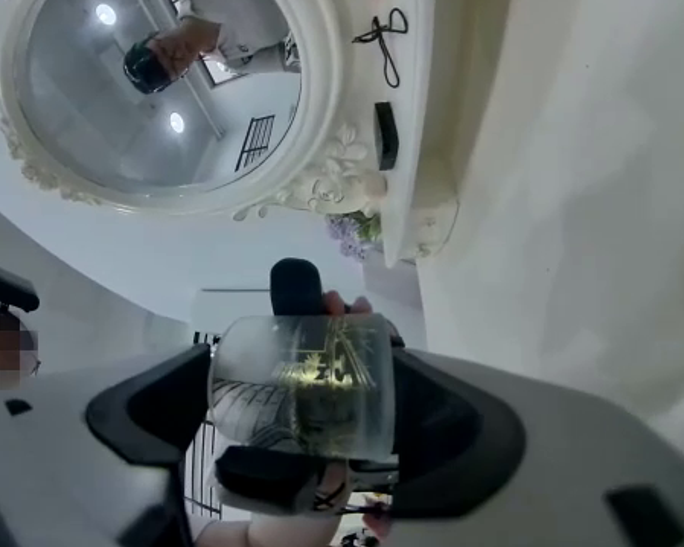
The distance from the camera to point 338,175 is 36.3 centimetres.
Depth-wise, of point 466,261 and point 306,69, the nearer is point 306,69.
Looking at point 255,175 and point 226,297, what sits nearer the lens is point 255,175.
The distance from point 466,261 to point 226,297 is 118.9 centimetres.
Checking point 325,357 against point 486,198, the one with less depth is point 325,357.
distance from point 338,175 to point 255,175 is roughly 14.9 centimetres
